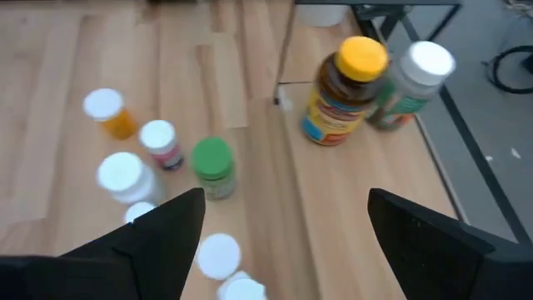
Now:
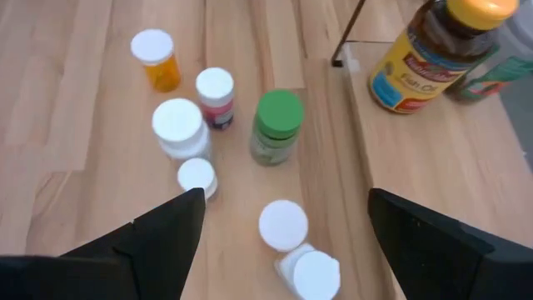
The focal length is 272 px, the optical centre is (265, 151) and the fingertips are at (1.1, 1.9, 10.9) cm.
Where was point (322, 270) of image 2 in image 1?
[247, 295]
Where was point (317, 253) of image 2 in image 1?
[245, 280]
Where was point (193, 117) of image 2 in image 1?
[134, 169]
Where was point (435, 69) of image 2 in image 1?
[339, 111]
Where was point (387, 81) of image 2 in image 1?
[309, 120]
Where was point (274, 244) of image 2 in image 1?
[210, 274]
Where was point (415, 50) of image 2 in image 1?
[321, 97]
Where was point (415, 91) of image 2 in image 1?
[331, 128]
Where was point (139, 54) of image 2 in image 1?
[91, 112]
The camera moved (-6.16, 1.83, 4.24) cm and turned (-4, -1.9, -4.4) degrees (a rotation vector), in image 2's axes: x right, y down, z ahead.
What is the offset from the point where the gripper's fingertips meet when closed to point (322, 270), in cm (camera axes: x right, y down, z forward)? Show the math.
Same point in image 1: (247, 295)
Lens distortion: small
Without the rotation = (247, 295) rotated by (4, 1.9, 4.4) degrees = (247, 270)
Disparity in x = 247 - 322 = -75 px
Pixels from centre = 247 - 265 = -18 px
Depth = (focal length · move right - pixels from centre · move ahead) / disparity = (272 · (-6.16) - (-18) · 4.24) / (-75) = (-1675.52 - (-76.32)) / (-75) = -1599.2 / (-75) = 21.3 cm
Right of the camera = (x - centre x) · depth / focal length = (322 - 265) · 21.3 / 272 = 4.5 cm
Down from the camera = (y - centre y) · depth / focal length = (270 - 151) · 21.3 / 272 = 9.3 cm
From the fingertips = (right, down, depth) - fingertips = (4.5, 9.3, 21.3) - (1.1, 1.9, 10.9) = (3.4, 7.4, 10.4) cm
Would the fingertips close on that exact spot? no
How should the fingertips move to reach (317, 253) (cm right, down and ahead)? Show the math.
Same point in image 1: (245, 280)
Lens distortion: small
Without the rotation = (245, 280) rotated by (4, 1.9, 4.4) degrees = (246, 256)
Disparity in x = 246 - 317 = -71 px
Pixels from centre = 246 - 265 = -19 px
Depth = (focal length · move right - pixels from centre · move ahead) / disparity = (272 · (-6.16) - (-19) · 4.24) / (-71) = (-1675.52 - (-80.56)) / (-71) = -1594.96 / (-71) = 22.5 cm
Right of the camera = (x - centre x) · depth / focal length = (317 - 265) · 22.5 / 272 = 4.3 cm
Down from the camera = (y - centre y) · depth / focal length = (253 - 151) · 22.5 / 272 = 8.4 cm
From the fingertips = (right, down, depth) - fingertips = (4.3, 8.4, 22.5) - (1.1, 1.9, 10.9) = (3.2, 6.5, 11.6) cm
Would the fingertips close on that exact spot? no
